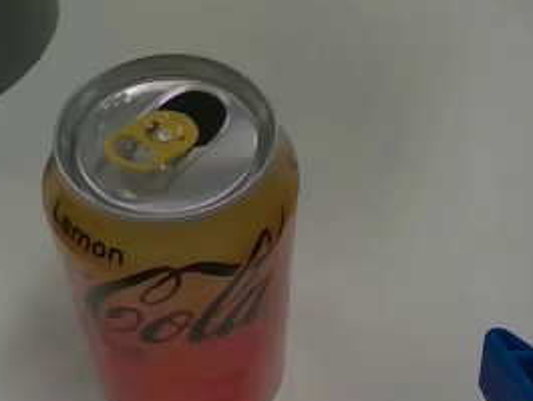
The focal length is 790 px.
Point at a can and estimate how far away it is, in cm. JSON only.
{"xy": [175, 277], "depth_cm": 18.4}
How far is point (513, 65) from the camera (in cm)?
38.5
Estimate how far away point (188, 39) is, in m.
0.406
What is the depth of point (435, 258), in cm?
31.4
